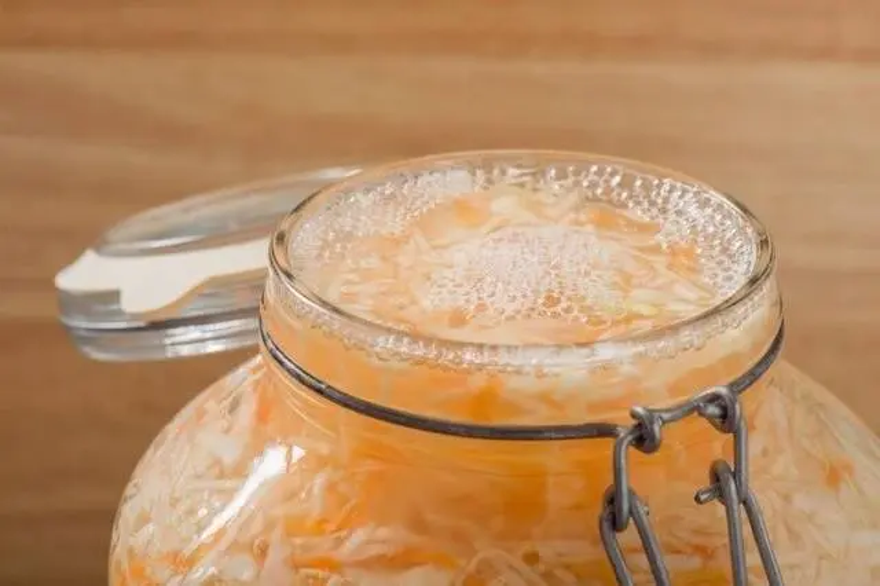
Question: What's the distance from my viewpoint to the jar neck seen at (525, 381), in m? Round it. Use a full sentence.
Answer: The jar neck seen at (525, 381) has a depth from the camera of 0.36 m.

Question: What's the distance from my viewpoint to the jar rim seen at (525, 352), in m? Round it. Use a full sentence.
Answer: The jar rim seen at (525, 352) has a depth from the camera of 0.36 m.

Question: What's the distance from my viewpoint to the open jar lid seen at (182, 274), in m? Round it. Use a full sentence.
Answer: The open jar lid seen at (182, 274) has a depth from the camera of 0.47 m.

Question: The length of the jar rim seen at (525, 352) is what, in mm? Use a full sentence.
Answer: Measured along its longest side, the jar rim seen at (525, 352) is about 95 mm.

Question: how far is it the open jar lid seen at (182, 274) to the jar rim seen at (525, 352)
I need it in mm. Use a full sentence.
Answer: The vector from the open jar lid seen at (182, 274) to the jar rim seen at (525, 352) has a length of 130 mm.

